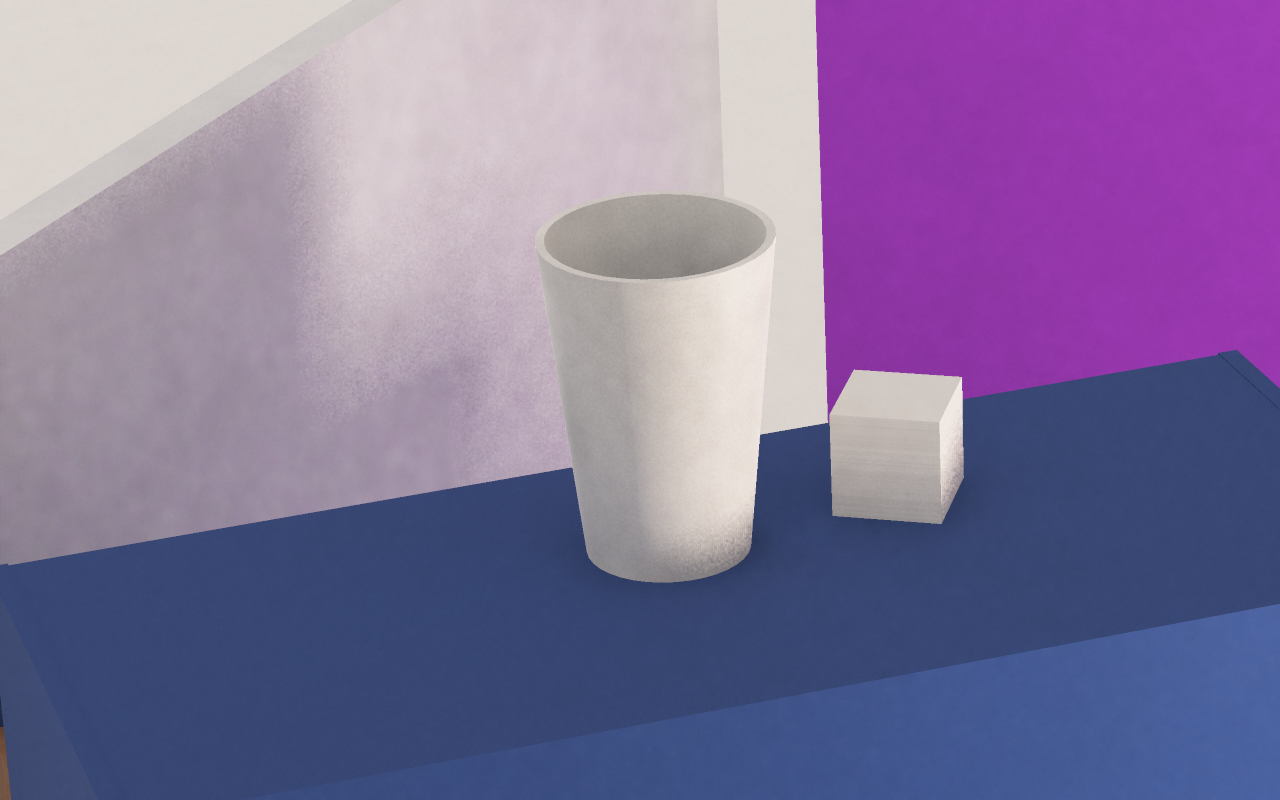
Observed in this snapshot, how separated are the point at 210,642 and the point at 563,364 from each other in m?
0.15

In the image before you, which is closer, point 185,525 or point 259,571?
point 259,571

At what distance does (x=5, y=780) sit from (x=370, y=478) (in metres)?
0.37

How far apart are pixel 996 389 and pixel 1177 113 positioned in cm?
17.7

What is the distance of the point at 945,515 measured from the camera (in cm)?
170.7

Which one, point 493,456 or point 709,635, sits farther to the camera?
point 493,456

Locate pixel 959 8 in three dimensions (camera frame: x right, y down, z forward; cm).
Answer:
(14.6, -17.9, 231.5)

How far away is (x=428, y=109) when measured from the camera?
7.103 feet

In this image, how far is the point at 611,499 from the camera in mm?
1660

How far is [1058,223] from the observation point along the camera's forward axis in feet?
7.66

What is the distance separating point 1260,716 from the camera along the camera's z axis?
165.1 centimetres

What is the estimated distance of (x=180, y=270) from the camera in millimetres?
2006

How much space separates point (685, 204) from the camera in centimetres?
168.2

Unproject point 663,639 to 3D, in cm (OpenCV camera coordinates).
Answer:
(0.8, 7.7, 163.2)

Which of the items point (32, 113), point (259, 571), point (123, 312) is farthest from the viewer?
point (32, 113)

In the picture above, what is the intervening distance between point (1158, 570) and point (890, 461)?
9.9 cm

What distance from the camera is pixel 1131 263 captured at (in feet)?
7.63
